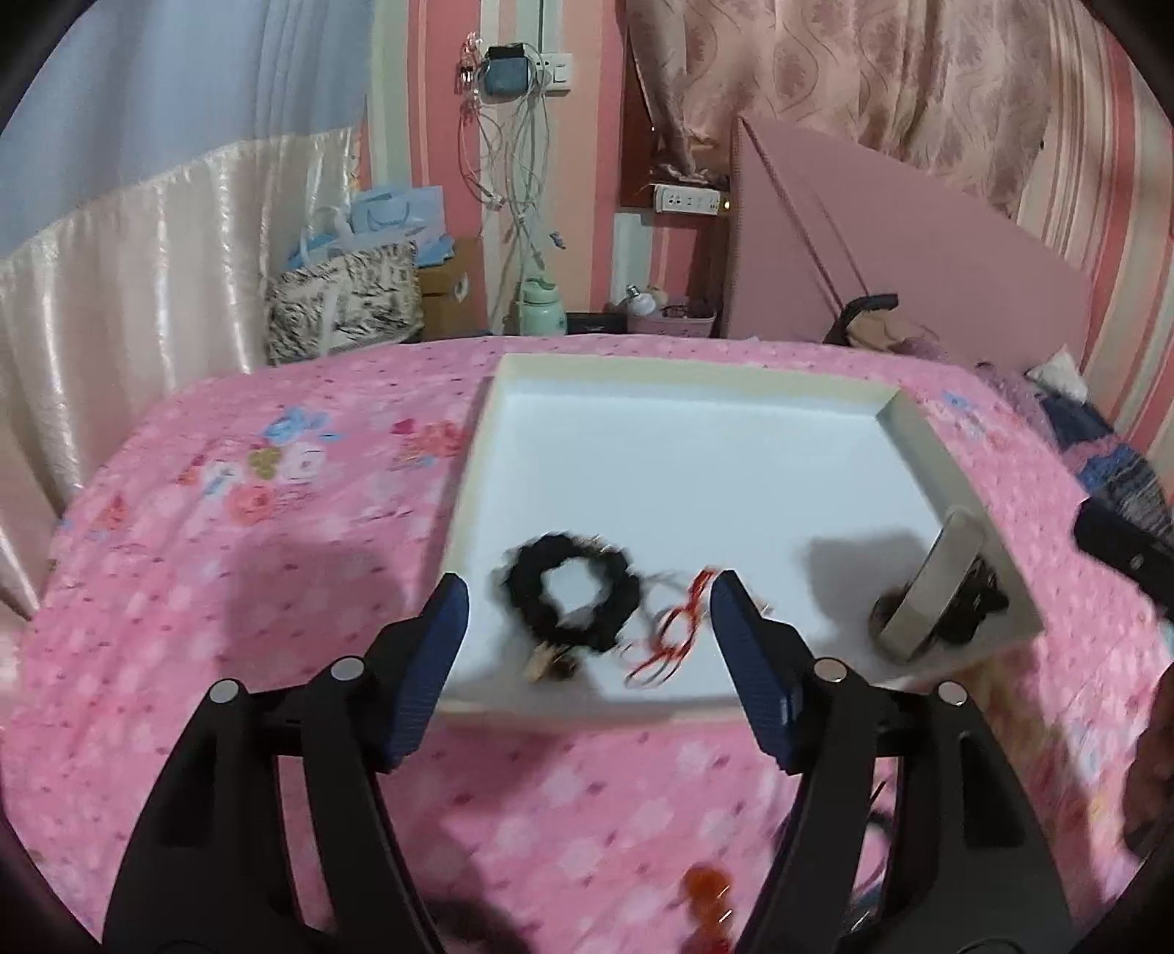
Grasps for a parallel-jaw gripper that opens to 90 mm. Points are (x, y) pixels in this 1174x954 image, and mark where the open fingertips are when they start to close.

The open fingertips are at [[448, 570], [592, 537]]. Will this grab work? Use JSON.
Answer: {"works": false, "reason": "slips"}

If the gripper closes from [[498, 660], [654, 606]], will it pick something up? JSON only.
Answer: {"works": false, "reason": "slips"}

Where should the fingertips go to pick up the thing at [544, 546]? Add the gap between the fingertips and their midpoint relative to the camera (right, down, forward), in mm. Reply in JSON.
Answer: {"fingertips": [[487, 594], [658, 600]], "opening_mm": 79, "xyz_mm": [-6, 60, 202]}

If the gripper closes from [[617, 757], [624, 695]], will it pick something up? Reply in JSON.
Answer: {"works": true}

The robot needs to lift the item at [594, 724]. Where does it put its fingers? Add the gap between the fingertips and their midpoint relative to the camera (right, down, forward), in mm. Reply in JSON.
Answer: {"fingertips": [[533, 681], [544, 766]], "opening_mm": 36, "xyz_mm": [-18, 98, 155]}

